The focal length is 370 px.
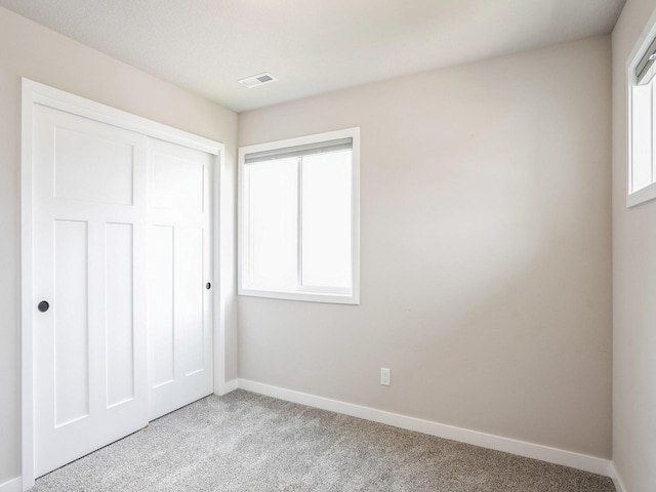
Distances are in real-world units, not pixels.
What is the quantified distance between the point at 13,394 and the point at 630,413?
317 cm

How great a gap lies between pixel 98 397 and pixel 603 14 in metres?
3.73

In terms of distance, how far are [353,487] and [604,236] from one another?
202 cm

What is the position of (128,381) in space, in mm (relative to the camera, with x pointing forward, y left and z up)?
(2602, 1410, -960)

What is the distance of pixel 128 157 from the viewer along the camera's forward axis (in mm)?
2598

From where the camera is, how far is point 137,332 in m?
2.65

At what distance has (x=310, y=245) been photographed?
3201mm

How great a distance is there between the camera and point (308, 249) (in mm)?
3213

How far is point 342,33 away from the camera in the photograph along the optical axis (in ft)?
7.10

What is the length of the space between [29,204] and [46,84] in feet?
2.31

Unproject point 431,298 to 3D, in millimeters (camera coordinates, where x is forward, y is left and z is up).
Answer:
(2605, -729, -374)

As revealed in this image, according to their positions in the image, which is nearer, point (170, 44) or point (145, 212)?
point (170, 44)

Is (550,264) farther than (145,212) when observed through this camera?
No

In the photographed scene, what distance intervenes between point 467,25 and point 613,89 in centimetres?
90

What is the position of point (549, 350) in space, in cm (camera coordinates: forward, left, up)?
(227, -137, -64)

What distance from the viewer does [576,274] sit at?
7.22 ft

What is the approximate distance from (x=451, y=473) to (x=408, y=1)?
2.61m

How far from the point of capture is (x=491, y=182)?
95.3 inches

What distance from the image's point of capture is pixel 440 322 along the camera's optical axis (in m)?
2.58

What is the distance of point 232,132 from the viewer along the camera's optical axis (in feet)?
11.3

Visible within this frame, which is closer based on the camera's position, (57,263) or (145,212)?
(57,263)
